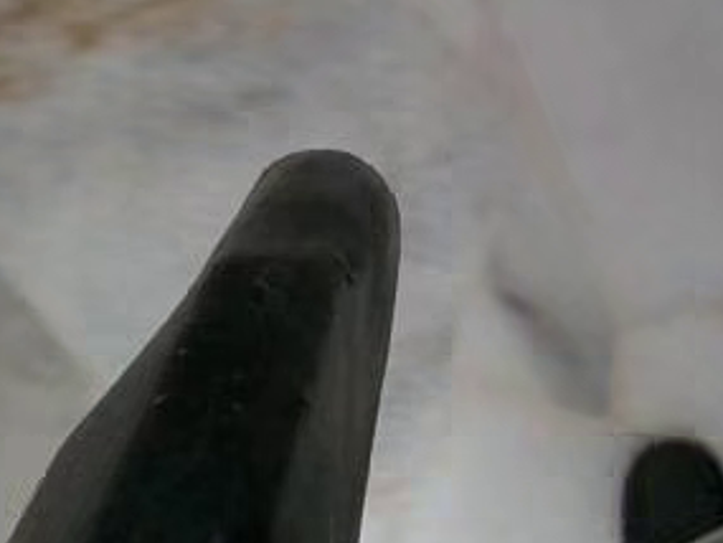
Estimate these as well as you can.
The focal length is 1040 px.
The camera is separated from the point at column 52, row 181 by 72 cm.
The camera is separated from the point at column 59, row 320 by 71 cm.
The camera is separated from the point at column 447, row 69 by 66 cm.
